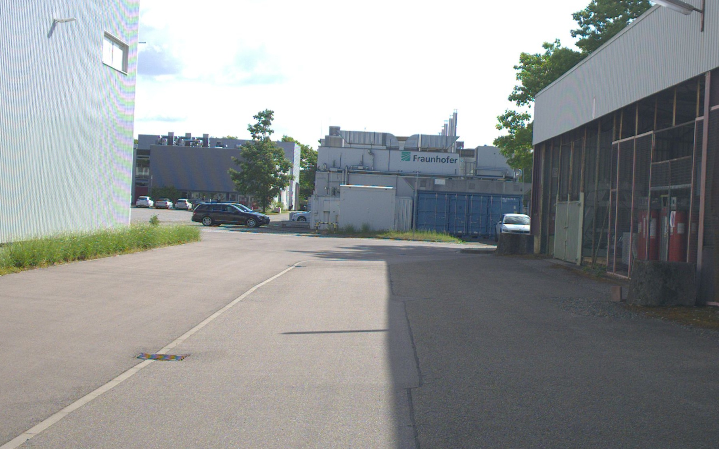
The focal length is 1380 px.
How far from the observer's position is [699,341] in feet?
54.8

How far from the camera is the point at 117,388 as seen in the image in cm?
1182

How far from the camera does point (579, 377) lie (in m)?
12.8

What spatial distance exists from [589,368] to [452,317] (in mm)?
6244

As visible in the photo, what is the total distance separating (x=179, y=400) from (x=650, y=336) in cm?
804

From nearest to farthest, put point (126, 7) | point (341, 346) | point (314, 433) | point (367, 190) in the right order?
point (314, 433), point (341, 346), point (126, 7), point (367, 190)

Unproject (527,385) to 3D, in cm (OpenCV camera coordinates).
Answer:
(147, 140, 1213)

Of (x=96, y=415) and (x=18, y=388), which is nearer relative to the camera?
(x=96, y=415)

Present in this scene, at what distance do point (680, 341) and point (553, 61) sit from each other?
143 ft

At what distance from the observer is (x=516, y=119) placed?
196ft

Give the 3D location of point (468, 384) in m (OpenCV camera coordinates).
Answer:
(0.94, 1.38, 12.00)

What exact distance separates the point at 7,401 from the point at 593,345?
303 inches

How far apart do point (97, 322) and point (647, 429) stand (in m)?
9.12

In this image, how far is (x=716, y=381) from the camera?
12849 mm

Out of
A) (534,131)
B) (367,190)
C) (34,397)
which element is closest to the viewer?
(34,397)

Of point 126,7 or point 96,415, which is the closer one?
point 96,415

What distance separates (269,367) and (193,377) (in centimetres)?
97

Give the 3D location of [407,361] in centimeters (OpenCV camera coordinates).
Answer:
(48, 137, 1392)

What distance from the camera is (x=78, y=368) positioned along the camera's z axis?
12868 mm

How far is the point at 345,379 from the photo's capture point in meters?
12.3

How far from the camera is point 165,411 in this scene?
410 inches

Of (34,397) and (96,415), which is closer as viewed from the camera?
(96,415)

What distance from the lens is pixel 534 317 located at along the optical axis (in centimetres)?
2023
